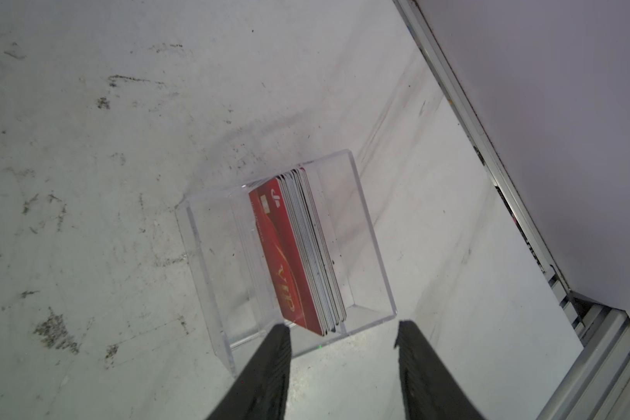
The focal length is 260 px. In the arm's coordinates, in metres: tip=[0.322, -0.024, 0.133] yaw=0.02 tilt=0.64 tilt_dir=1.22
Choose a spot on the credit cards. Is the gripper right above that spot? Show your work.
Credit cards: pixel (316, 252)
Going straight down, the gripper lands at: (319, 300)
Gap right in the image: about -0.003 m
Gap up in the image: about 0.024 m
Image right, in the arm's axes = (cos(yaw), sin(yaw)) = (cos(0.02), sin(0.02)) = (1.000, 0.020)
Image up, in the arm's axes = (-sin(yaw), cos(yaw)) = (-0.020, 1.000)
Move = gap right * image right + gap up * image up = -0.003 * (1.000, 0.020) + 0.024 * (-0.020, 1.000) = (-0.003, 0.024) m
Target = tip + move = (0.322, -0.024) + (-0.003, 0.024) = (0.319, 0.000) m
Length of the move = sqrt((-0.003)^2 + 0.024^2) = 0.024 m
Lined up (within 0.02 m)? 0.024 >= 0.02, so no
